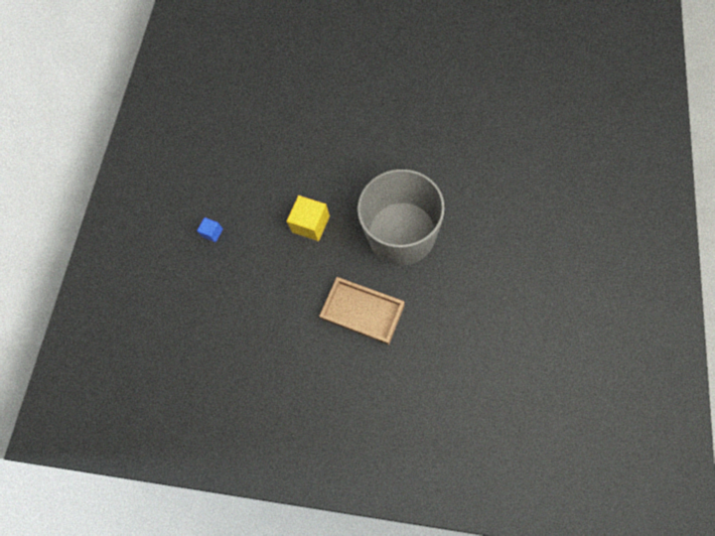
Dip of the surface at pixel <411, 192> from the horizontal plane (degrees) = 85
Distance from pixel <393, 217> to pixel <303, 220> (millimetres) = 118
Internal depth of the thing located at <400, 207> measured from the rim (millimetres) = 72
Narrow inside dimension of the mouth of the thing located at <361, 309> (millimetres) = 47
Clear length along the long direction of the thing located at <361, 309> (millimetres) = 82
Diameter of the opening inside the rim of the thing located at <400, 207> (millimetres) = 95
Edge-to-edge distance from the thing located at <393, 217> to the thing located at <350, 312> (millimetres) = 43
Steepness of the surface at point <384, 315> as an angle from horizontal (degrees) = 0
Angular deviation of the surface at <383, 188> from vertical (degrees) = 5
